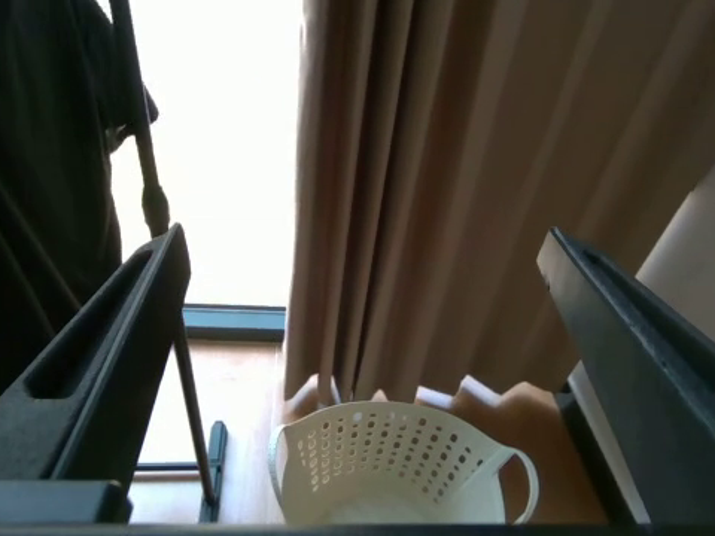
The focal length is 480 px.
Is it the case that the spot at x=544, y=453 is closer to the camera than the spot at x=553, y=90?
no

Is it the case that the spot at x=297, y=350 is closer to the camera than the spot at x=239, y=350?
yes

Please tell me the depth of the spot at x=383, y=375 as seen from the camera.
~133 centimetres

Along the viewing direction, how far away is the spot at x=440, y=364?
~132 centimetres

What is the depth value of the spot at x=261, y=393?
~137 centimetres

